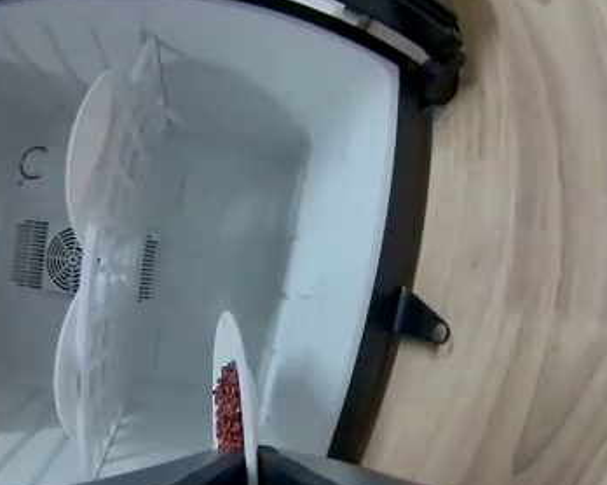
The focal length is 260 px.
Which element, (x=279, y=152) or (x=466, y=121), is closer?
(x=466, y=121)

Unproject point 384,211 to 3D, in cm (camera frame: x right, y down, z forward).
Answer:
(5.2, -2.1, 17.6)

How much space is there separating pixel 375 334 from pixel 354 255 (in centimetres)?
5.3

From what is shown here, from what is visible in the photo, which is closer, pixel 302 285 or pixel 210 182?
pixel 302 285

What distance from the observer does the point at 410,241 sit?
183mm

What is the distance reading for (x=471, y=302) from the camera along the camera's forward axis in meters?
0.148

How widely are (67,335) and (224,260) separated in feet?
0.703

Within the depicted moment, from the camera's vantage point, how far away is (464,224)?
17.0cm

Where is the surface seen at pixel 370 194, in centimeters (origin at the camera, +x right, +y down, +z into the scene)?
(4.5, -3.3, 18.3)

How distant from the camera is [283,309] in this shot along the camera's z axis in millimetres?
268

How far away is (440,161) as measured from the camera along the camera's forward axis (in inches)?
8.05

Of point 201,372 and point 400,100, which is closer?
point 400,100

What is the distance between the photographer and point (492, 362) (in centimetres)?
12.2

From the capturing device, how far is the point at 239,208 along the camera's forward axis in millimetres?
339

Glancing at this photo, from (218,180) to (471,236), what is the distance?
0.283 metres

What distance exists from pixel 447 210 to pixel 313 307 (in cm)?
12.5

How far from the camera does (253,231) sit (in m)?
0.342
